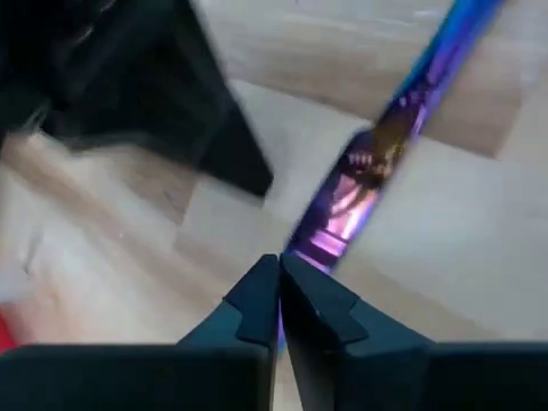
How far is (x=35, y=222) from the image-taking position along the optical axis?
27.8 cm

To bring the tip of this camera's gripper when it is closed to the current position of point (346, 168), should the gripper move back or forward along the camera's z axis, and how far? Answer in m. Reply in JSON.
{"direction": "forward", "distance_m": 0.038}

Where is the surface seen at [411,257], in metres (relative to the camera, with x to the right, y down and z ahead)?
(0.048, 0.018, 0.133)

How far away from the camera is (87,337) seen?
0.233 meters

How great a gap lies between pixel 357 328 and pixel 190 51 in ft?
0.318

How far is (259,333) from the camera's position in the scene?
0.060 metres

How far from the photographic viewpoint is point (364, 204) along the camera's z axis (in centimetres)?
14.3

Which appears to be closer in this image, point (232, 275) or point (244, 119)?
point (244, 119)

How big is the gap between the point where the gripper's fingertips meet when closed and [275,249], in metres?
0.053

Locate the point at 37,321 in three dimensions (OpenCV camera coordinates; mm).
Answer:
(-181, 88, 268)

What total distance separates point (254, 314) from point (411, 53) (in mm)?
116

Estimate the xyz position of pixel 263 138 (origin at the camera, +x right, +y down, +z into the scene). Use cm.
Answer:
(-0.5, -3.0, 16.9)

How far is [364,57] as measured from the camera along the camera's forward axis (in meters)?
0.146

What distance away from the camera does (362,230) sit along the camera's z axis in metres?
0.142

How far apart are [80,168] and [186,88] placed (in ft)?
0.551

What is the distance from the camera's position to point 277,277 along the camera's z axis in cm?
8.6

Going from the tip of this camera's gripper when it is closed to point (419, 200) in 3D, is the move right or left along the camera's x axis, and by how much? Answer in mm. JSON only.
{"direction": "right", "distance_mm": 48}

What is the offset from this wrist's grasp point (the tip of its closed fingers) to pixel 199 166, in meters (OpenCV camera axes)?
(-0.029, -0.034, 0.018)

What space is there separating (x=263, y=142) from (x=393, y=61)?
62 millimetres

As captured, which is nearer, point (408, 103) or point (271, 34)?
point (408, 103)

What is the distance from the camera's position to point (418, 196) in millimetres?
133

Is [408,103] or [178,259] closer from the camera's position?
[408,103]

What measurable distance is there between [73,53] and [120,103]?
0.018m

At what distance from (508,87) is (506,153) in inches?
0.83

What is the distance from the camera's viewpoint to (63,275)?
253mm
